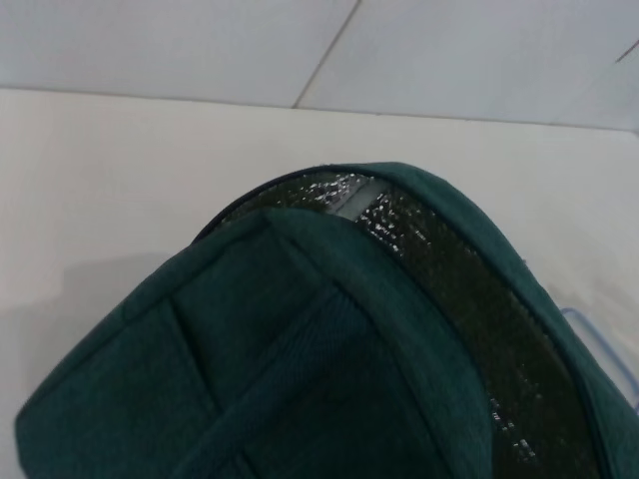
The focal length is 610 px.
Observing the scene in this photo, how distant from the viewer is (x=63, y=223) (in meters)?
0.368

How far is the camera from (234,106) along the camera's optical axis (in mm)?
504

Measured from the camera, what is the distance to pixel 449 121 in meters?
0.660

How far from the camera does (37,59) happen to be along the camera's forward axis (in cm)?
39.6

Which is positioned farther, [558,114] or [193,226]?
[558,114]

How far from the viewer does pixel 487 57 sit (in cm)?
58.7

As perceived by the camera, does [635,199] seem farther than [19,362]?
Yes

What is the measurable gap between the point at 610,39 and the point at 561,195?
0.554 ft

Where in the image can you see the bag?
(300,380)

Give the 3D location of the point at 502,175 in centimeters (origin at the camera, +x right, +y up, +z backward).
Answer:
(20.2, 7.2, -65.1)

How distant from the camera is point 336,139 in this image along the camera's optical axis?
21.56 inches

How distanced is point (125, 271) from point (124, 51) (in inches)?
6.12

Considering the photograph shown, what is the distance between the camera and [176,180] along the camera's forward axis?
430 mm

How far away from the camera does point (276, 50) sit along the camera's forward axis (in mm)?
470

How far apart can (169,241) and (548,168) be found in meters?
0.488

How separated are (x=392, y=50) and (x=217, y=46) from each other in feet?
0.526

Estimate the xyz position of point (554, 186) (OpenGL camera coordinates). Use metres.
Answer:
(0.272, 0.064, -0.692)

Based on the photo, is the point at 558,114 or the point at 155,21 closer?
the point at 155,21
